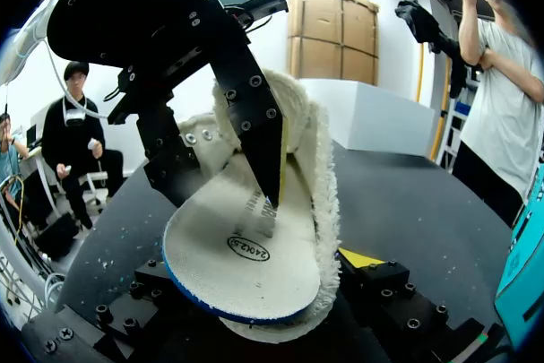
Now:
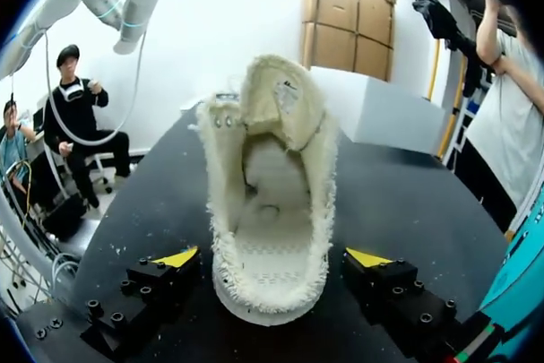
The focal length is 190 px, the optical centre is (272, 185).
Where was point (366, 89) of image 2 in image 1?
[355, 94]
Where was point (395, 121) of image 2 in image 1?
[386, 125]
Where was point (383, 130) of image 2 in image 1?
[374, 135]
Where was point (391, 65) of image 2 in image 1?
[377, 75]
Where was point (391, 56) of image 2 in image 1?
[376, 65]
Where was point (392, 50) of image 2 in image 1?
[377, 59]
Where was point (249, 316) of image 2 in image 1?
[251, 333]
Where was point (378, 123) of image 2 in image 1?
[370, 128]
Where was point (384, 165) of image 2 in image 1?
[379, 169]
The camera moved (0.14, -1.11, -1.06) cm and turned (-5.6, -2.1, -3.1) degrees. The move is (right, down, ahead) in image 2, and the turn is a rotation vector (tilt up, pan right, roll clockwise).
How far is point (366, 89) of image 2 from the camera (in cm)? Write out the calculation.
In image 1: (355, 94)
Lens distortion: too large to triangulate
Depth ≈ 29.5 cm
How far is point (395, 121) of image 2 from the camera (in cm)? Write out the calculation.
In image 1: (386, 125)
Lens distortion: too large to triangulate
Depth ≈ 33.7 cm
